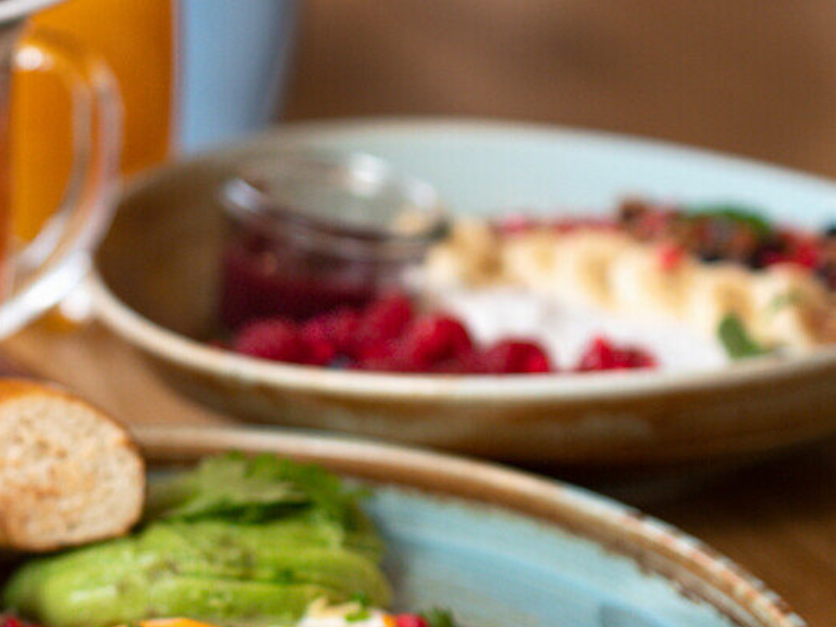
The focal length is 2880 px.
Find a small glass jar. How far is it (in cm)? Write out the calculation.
Pixel: (319, 233)
Edge pixels: (222, 262), (439, 200)
Size in the image = √((439 - 222)² + (262 - 200)²) = 226 px
Physical size ≈ 7.0 cm
Distance from the camera = focal length · physical size / size in the image = 2880 · 7.0 / 226 = 89.2 cm
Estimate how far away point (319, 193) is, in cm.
94.0
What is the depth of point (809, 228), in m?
0.97
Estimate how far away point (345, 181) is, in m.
0.95
